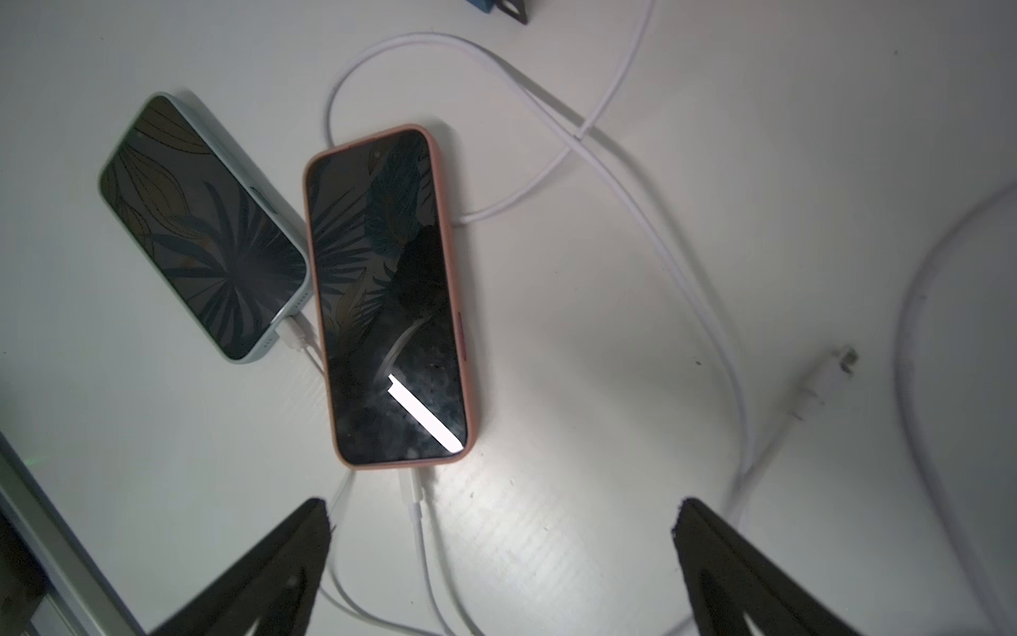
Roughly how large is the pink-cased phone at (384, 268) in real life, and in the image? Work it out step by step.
True size ≈ 15.1 cm
Endpoints: (367, 137), (410, 467)
Apparent size = √((410 − 367)² + (467 − 137)²) = 333 px
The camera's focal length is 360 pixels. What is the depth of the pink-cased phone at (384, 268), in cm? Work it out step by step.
Depth = focal length × true size ÷ apparent size = 360 × 15.1 ÷ 333 = 16.3 cm
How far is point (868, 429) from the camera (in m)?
0.143
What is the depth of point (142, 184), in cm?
20.9
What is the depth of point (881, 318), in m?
0.143
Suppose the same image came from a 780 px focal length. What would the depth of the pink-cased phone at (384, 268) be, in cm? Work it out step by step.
Depth = focal length × true size ÷ apparent size = 780 × 15.1 ÷ 333 = 35.4 cm
